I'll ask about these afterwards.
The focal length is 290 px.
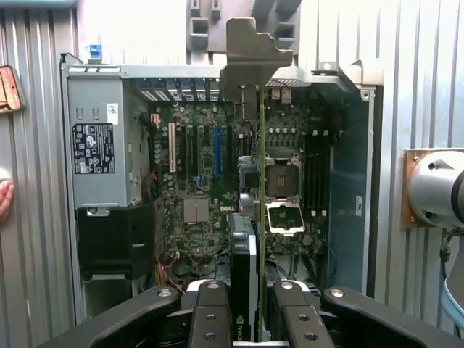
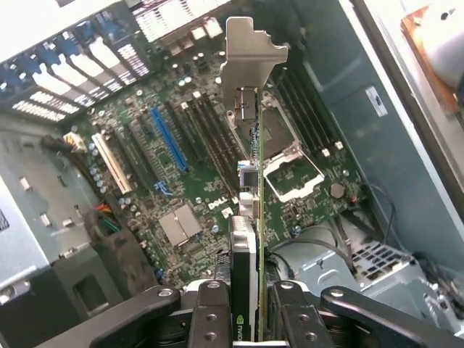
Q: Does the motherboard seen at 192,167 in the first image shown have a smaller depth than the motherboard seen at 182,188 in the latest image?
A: No
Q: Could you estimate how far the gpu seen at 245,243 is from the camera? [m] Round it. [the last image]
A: 0.13m
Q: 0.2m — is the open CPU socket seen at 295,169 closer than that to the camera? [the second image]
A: No
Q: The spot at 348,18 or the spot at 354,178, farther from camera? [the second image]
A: The spot at 354,178
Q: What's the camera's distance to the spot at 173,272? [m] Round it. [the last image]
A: 0.39m
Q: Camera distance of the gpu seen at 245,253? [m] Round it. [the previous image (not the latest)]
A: 0.12m
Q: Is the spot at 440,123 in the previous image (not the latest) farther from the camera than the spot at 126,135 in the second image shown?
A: Yes
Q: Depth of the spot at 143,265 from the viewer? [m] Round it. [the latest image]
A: 0.35m
